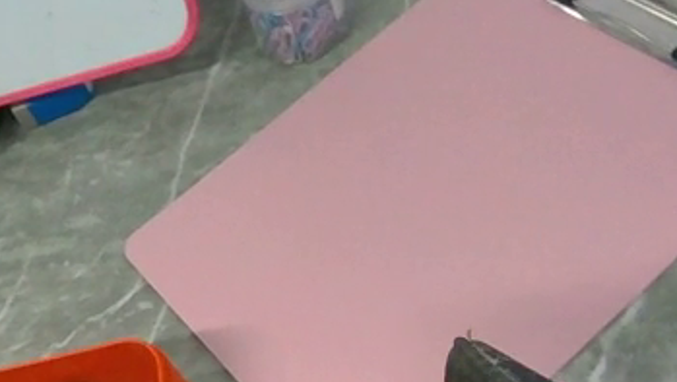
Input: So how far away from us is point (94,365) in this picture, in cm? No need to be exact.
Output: Around 38 cm.
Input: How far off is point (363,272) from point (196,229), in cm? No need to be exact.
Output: It's about 10 cm.
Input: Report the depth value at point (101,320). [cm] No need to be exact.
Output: Estimated at 45 cm.
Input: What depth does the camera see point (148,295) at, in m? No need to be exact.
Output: That's 0.45 m.
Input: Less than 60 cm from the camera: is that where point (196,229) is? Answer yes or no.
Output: Yes
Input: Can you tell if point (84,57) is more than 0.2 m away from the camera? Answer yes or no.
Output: Yes
